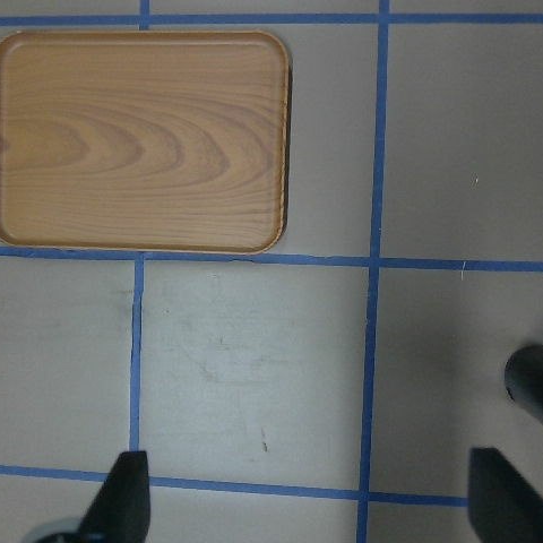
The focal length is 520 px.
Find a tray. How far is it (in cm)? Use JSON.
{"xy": [140, 141], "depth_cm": 53.7}
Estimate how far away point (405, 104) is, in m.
0.515
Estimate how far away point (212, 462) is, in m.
0.547
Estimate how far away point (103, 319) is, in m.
0.550
